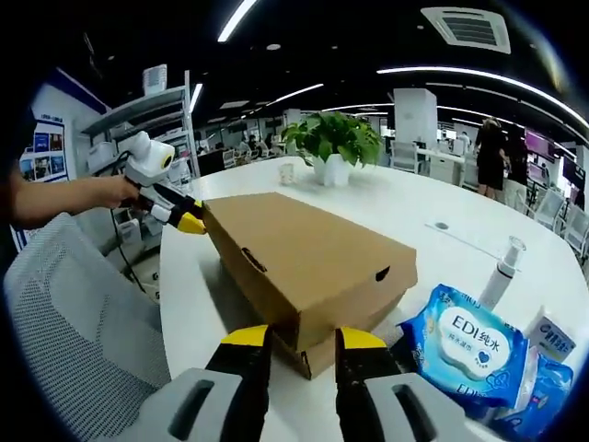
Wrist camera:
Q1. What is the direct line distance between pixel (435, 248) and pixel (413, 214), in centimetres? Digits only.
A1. 17.3

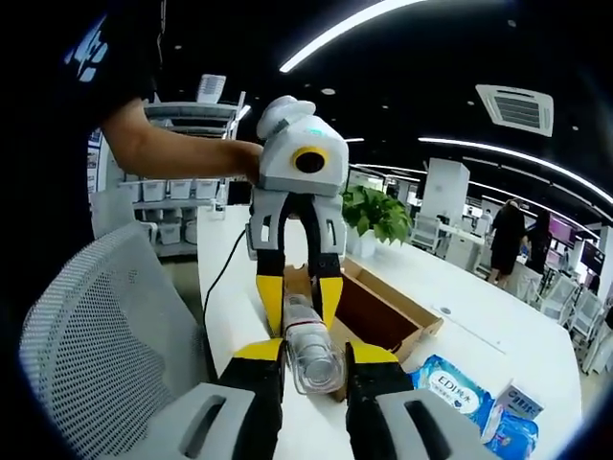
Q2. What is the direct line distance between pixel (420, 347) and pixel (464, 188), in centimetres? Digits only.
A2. 605.6

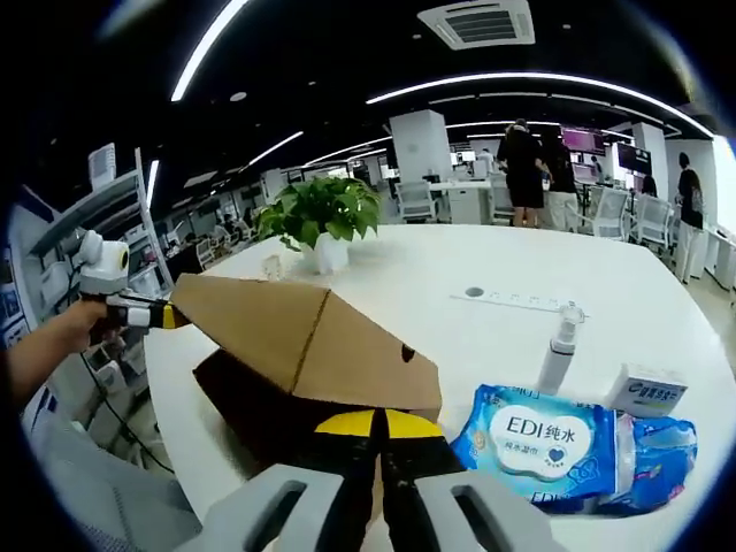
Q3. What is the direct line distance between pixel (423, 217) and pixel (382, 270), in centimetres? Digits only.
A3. 277.6

